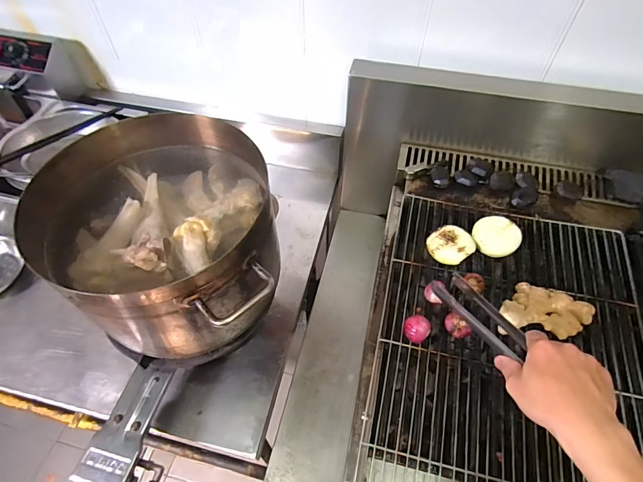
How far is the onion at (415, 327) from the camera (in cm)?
57.9
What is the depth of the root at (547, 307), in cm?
59.6
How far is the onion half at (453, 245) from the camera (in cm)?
65.6
